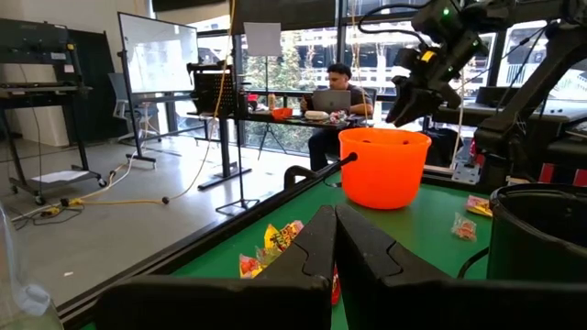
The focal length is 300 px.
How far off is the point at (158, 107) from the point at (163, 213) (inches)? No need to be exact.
98 inches
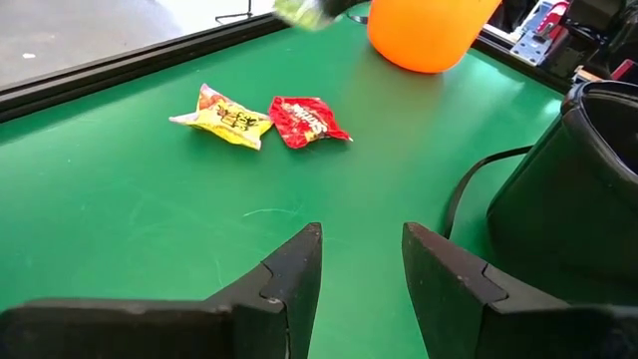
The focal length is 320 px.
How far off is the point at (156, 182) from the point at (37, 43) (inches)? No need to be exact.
77 inches
